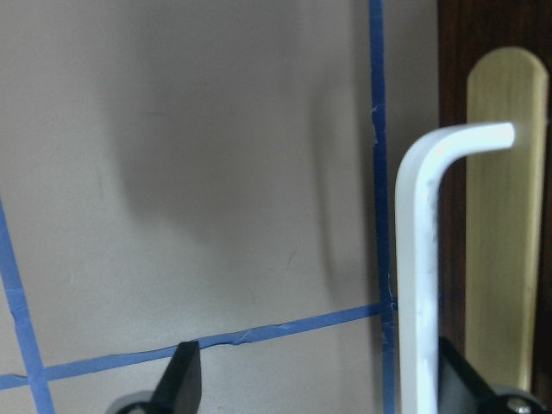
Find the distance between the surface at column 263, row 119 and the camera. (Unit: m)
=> Approx. 0.253 m
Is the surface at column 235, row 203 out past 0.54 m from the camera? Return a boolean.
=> False
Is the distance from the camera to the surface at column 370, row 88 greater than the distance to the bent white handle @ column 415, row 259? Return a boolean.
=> True
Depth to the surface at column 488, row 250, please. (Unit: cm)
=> Approx. 16.0 cm
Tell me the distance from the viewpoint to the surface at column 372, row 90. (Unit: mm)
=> Approx. 266 mm
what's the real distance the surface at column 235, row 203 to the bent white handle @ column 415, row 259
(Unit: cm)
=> Approx. 14.2 cm
